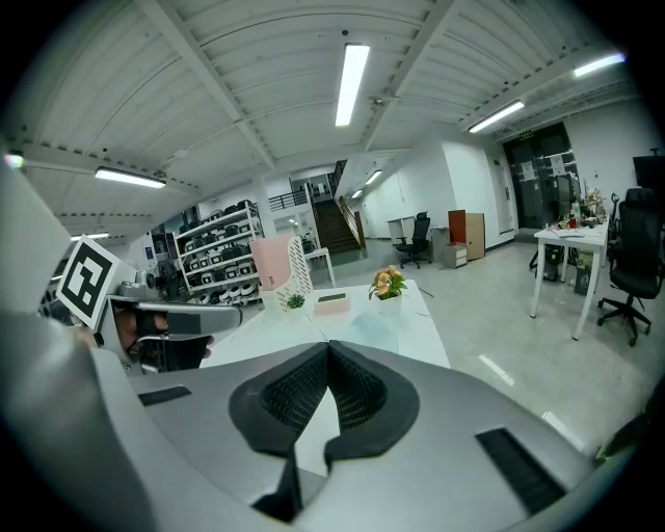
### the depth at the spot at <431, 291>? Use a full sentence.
From the viewpoint of this photo, the spot at <431, 291> is 187.2 cm away.

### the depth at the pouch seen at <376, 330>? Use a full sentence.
From the viewpoint of this photo, the pouch seen at <376, 330> is 34.4 cm away.

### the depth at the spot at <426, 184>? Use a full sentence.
From the viewpoint of this photo, the spot at <426, 184> is 300.2 cm away.

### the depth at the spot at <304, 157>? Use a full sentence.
From the viewpoint of this photo, the spot at <304, 157> is 301.7 cm away.

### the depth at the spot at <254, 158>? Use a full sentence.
From the viewpoint of this photo, the spot at <254, 158> is 262.6 cm away.

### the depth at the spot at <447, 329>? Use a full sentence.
From the viewpoint of this photo, the spot at <447, 329> is 115.9 cm away.

